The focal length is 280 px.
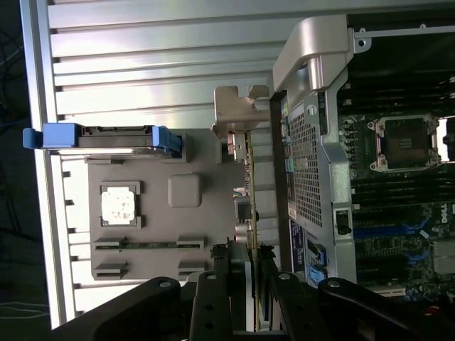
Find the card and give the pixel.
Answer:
[250,205]

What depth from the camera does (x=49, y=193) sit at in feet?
1.28

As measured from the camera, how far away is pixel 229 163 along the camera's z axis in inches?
15.26

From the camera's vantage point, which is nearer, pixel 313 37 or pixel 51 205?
pixel 313 37

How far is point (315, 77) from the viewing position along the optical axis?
232 mm

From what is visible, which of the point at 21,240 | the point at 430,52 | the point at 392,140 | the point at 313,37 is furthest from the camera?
the point at 21,240

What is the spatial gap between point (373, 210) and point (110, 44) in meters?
0.43

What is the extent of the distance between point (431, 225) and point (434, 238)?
0.02 meters

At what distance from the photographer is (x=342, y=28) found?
222mm

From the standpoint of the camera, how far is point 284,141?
14.32 inches

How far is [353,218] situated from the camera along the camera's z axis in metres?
0.38

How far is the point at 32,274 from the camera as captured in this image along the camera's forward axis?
1244 millimetres

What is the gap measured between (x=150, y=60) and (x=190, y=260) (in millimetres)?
285

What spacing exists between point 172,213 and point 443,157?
0.37 m

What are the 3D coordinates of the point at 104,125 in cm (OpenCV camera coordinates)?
(-17.2, -6.9, 39.2)

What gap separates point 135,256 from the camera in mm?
387

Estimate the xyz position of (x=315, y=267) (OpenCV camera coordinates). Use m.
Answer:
(0.085, 0.091, 0.269)
